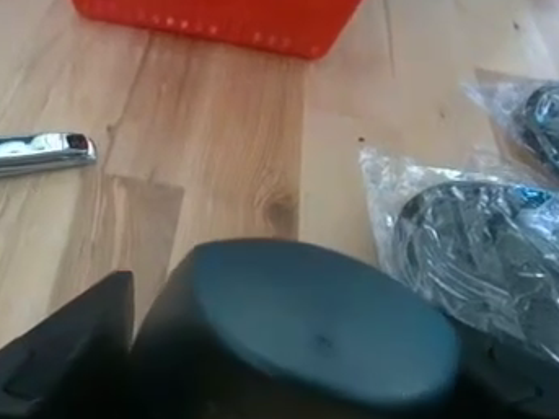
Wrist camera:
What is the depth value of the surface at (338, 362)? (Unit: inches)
About 2.7 in.
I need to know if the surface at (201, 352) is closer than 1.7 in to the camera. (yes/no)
No
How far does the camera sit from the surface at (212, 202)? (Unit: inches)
Its depth is about 7.7 in.
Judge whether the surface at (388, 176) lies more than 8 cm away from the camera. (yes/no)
Yes
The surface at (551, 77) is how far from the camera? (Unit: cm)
About 29.6 cm from the camera.
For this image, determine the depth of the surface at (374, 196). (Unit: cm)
Estimated at 18.7 cm.
